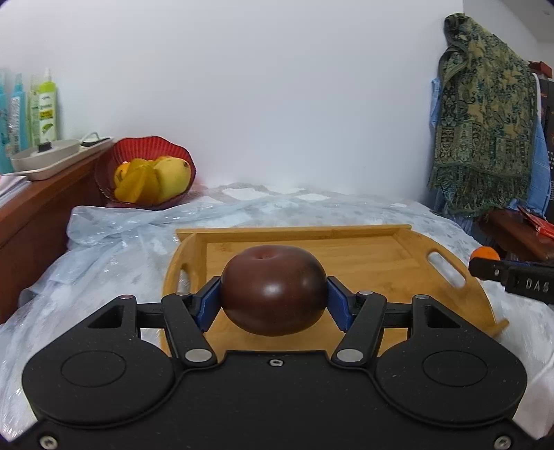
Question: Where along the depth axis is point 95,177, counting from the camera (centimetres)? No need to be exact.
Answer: 42 cm.

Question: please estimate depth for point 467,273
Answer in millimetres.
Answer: 273 mm.

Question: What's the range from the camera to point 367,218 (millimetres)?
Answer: 505 mm.

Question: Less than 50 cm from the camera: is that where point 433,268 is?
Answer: Yep.

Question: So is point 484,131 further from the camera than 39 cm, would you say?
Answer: Yep.

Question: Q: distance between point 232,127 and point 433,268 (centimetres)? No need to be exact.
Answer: 54 cm.

